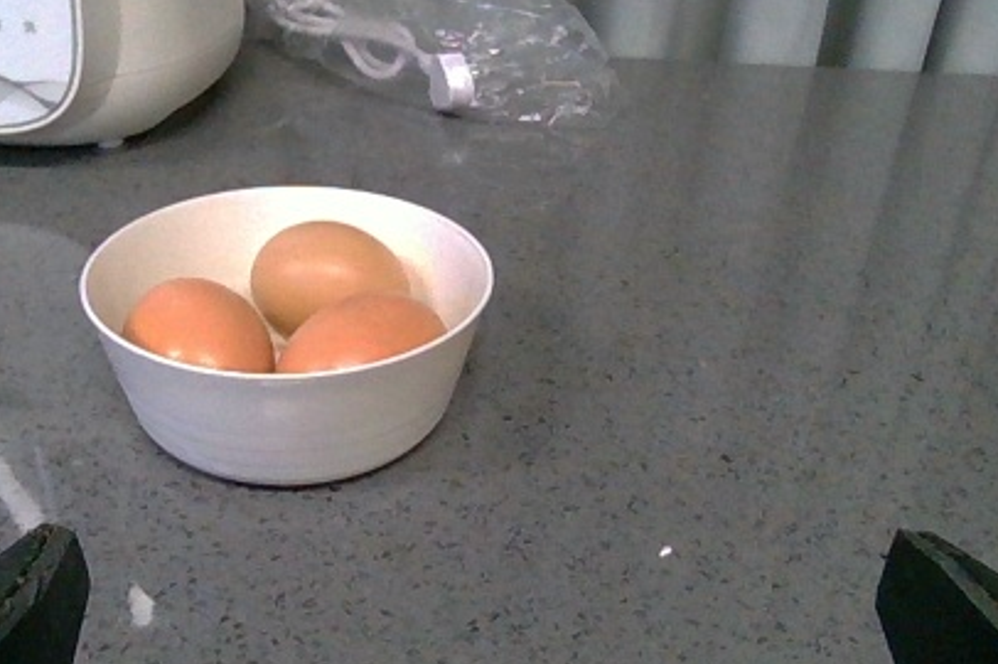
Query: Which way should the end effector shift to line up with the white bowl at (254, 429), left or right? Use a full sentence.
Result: Aligning the TCP with the white bowl requires a shift to the left.
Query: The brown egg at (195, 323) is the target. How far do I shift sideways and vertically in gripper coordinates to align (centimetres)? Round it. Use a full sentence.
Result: The sideways and vertical offset from the gripper's axis to the brown egg at (195, 323) is 6 centimeters left and 6 centimeters down.
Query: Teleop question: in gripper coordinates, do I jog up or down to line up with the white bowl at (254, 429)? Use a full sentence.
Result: In the end effector's frame, pointing straight at the white bowl at (254, 429) requires the gripper to move down.
